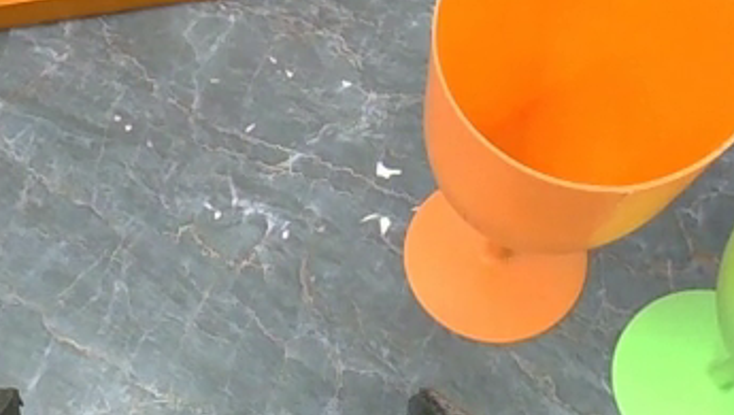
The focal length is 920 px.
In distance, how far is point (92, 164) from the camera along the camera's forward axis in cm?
40.8

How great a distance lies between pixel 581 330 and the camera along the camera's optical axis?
0.39 m

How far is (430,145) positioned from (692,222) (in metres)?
0.17

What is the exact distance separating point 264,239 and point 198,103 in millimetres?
74

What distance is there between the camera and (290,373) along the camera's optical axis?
37.4 cm

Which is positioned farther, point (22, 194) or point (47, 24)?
point (47, 24)

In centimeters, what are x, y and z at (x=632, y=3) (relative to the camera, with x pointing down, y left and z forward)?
(-5.7, -7.3, 28.3)

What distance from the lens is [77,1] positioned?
424 millimetres

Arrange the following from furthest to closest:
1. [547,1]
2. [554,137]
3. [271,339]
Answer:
[271,339], [554,137], [547,1]

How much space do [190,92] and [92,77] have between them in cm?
4.8

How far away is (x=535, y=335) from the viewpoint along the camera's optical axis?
1.257 ft

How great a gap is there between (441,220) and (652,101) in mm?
122

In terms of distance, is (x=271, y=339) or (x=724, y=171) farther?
(x=724, y=171)

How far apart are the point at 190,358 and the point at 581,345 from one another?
0.16 metres

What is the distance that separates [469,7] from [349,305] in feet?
0.51

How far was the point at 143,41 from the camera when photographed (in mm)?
433

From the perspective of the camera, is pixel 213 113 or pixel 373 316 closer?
pixel 373 316

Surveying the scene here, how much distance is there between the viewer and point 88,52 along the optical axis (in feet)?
1.41

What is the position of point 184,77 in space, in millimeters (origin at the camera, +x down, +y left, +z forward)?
(-60, 86, 426)

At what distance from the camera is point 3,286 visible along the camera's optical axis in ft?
1.26

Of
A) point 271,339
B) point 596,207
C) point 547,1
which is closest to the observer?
point 596,207

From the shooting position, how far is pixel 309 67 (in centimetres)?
43.0

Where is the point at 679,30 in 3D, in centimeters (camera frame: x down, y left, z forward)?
(-4.8, -8.4, 27.7)
